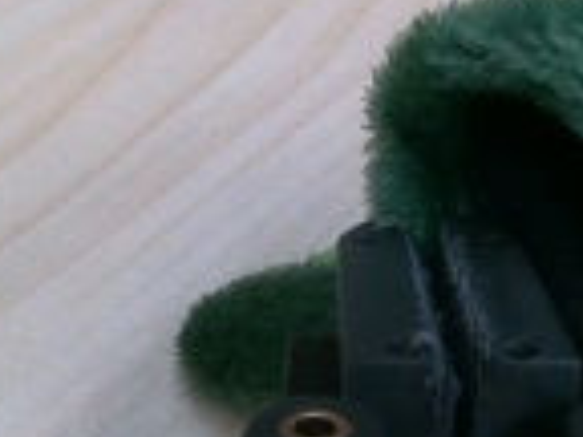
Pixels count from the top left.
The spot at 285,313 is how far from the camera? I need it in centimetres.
12.2 cm
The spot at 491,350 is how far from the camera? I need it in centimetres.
7.8 cm
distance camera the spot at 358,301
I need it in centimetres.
8.8 cm
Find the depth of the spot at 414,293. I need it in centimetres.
8.9 cm
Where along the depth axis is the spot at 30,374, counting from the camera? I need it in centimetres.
14.5 cm
